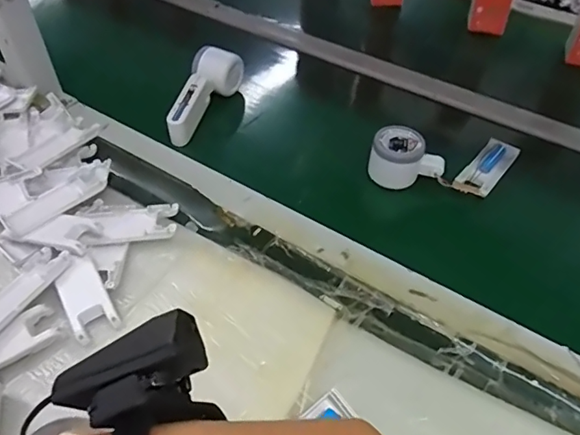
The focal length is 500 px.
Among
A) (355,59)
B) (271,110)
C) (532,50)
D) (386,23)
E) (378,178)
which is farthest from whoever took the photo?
(271,110)

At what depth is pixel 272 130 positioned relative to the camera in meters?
1.392

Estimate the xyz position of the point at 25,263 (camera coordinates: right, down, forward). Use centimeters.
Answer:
(-25.4, 4.4, 48.0)

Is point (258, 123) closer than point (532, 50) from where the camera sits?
No

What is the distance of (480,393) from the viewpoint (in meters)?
0.416

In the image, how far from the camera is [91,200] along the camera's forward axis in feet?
1.735

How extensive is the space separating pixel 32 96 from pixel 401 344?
0.539 m

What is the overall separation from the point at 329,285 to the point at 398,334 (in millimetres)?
80

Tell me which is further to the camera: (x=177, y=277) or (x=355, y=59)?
(x=355, y=59)

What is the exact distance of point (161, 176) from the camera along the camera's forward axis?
0.572m

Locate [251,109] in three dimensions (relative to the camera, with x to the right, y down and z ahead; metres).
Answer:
(-0.109, -0.302, 1.399)

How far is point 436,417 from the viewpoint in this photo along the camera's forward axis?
40.2 centimetres

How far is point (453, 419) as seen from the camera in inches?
15.75

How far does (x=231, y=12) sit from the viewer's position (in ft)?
2.866

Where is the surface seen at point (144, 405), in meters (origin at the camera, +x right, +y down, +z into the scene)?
(-0.065, 0.083, 0.222)

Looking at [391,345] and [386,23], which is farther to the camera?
[386,23]

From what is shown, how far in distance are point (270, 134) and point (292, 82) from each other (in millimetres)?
152

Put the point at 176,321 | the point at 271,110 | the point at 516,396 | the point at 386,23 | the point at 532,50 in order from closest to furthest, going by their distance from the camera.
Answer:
the point at 176,321, the point at 516,396, the point at 386,23, the point at 532,50, the point at 271,110

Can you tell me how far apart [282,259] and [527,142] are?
0.598 m

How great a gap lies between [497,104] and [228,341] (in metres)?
0.520

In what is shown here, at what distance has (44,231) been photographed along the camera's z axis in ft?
1.624

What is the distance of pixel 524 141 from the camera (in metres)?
0.890

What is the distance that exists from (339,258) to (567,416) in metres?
0.239
